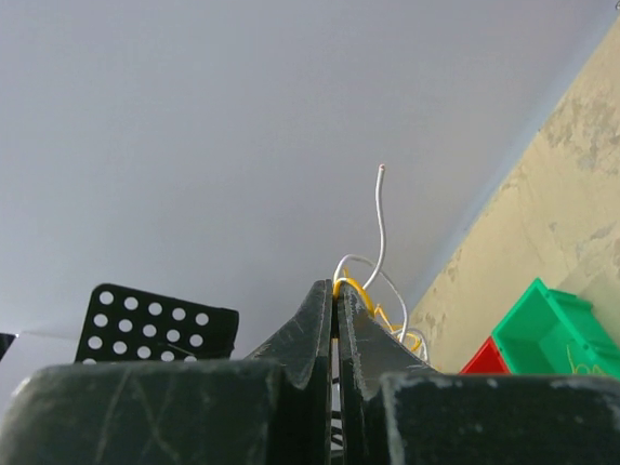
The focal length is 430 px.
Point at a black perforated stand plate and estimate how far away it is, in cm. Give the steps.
Pixel: (130, 326)
Opposite edges: (84, 320), (230, 352)
Span in the image = sqrt((230 - 84)^2 + (352 - 320)^2) = 149 px
Physical span: about 26.6 cm
Depth = focal length * physical span / span in the image = 430 * 26.6 / 149 = 76.8 cm
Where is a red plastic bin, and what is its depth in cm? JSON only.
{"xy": [486, 361], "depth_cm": 67.2}
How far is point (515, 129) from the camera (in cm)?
81.2
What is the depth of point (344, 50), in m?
0.712
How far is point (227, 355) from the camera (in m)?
0.805
